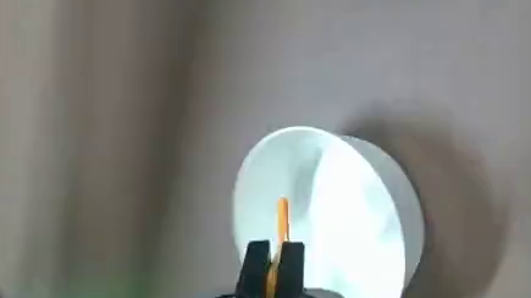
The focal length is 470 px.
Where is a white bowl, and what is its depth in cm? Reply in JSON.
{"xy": [355, 213], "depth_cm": 29.1}
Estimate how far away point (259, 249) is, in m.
0.141
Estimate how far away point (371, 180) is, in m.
0.280
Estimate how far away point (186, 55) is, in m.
0.408
